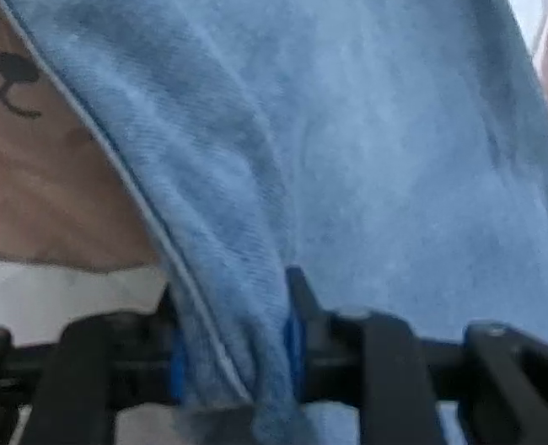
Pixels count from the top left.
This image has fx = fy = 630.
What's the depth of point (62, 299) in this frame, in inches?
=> ~7.7 in
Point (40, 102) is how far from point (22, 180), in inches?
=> ~1.0 in
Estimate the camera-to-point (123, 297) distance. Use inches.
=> ~8.1 in
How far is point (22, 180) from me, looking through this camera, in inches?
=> ~7.3 in
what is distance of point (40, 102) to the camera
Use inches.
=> ~7.4 in
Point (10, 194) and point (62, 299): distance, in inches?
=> ~1.5 in
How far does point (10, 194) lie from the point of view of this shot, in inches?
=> ~7.3 in
